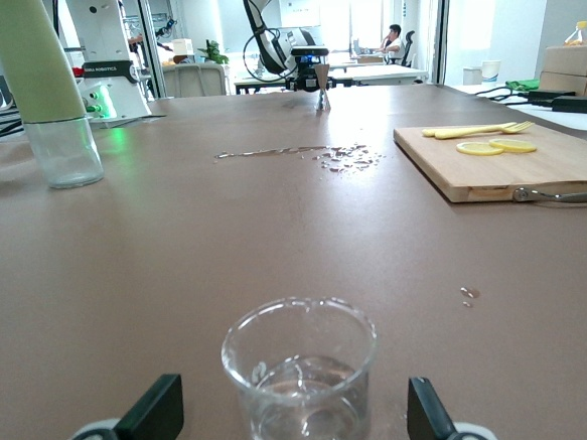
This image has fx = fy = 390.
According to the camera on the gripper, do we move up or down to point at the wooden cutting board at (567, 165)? up
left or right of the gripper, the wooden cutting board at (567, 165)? right
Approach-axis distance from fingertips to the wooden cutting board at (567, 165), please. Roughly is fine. 0.27 m
